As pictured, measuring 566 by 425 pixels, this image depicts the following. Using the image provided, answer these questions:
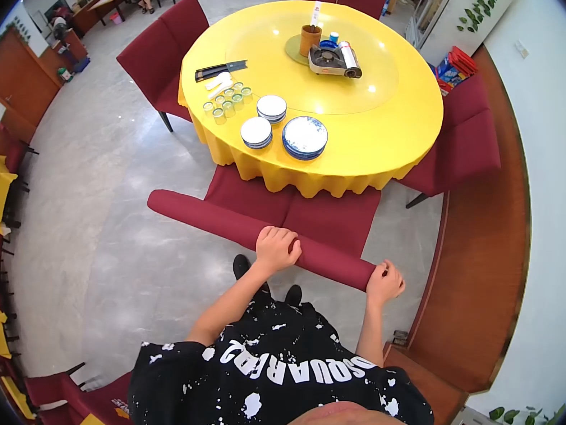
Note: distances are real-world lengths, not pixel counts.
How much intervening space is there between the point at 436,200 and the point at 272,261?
1690 millimetres

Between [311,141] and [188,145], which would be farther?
[188,145]

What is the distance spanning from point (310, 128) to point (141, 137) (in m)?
1.751

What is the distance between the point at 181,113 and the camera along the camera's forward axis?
4.208 ft

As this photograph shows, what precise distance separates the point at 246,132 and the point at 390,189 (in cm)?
127.4

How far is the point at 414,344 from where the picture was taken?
125.4 cm

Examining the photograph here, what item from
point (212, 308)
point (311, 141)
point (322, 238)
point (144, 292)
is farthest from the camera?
point (144, 292)

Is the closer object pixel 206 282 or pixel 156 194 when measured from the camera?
pixel 156 194

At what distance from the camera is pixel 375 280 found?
0.518m

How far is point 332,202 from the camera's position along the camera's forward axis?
101.1 cm

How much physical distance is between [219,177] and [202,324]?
32.70 inches

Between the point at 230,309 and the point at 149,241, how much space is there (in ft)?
4.469

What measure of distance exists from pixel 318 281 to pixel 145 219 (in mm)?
1416

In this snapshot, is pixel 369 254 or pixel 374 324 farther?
pixel 369 254

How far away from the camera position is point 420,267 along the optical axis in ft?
4.852

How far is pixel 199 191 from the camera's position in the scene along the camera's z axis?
1.504 meters

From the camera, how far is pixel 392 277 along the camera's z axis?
0.520m

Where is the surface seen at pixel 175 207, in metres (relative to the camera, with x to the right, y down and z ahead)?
(-0.324, -0.014, 0.616)

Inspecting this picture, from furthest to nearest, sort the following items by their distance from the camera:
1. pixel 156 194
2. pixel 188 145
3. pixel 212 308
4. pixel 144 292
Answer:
pixel 188 145 > pixel 144 292 > pixel 156 194 > pixel 212 308

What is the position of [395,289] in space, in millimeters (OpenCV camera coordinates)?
(306, 213, 525)

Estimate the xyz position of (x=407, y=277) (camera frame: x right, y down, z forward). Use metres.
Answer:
(0.959, 0.507, 1.470)

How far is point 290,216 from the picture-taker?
1.051 meters

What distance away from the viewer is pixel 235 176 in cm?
109.7
